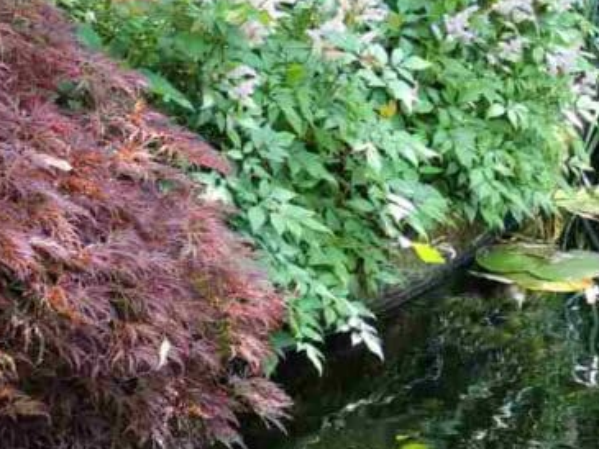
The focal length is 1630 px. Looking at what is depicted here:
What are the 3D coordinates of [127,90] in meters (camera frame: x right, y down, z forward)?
(-0.32, -0.25, 3.06)

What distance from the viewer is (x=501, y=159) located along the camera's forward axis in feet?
14.3

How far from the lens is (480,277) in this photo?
463cm

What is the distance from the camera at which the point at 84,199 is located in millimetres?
2785

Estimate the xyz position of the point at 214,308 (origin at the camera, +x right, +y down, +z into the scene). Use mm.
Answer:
(-155, 154, 2980)

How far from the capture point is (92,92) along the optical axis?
9.92 feet

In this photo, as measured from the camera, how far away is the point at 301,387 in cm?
375

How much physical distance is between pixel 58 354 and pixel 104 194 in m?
0.29

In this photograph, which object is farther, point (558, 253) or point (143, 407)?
point (558, 253)

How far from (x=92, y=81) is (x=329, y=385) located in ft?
3.65

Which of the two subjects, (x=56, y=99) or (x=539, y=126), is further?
(x=539, y=126)

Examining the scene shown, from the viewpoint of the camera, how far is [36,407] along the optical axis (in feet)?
8.86

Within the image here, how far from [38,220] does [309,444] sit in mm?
1010

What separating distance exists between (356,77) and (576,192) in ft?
5.10

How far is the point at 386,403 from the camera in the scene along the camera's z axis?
3.68m

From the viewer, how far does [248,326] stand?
3067mm

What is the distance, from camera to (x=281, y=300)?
3.14 m

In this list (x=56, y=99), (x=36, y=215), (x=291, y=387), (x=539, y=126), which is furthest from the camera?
(x=539, y=126)

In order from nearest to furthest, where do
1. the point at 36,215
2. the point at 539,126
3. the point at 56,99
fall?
the point at 36,215, the point at 56,99, the point at 539,126

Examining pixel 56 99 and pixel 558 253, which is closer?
pixel 56 99

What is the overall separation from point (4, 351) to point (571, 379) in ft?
5.23

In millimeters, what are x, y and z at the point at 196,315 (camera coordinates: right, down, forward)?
(-183, 162, 2914)

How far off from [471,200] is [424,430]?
1.04m
